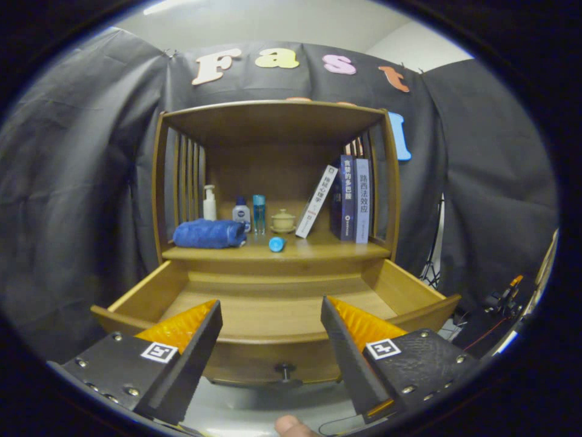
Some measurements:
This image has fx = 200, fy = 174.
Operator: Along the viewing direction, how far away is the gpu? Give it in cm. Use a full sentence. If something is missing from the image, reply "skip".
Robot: skip
Operator: Give the pixel coordinates of the open cabinet. If something is missing from the image, reply "skip".
Robot: (274, 115)
Operator: Out of the spot at (344, 150) and the drawer at pixel (274, 315), which is closer in? Use a full sentence. If something is missing from the image, reply "skip".
Robot: Checking the spot at (344, 150) against the drawer at pixel (274, 315), the one with less depth is the drawer at pixel (274, 315).
Operator: Give the pixel coordinates of a small blue cylinder. If something is missing from the image, reply "skip".
Robot: (276, 244)
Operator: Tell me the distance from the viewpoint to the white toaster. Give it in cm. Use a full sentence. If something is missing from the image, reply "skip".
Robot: skip
Operator: distance from camera to the spot at (373, 291)? Give it in cm. Use a full sentence.
Robot: The estimated depth of the spot at (373, 291) from the camera is 43.0cm.
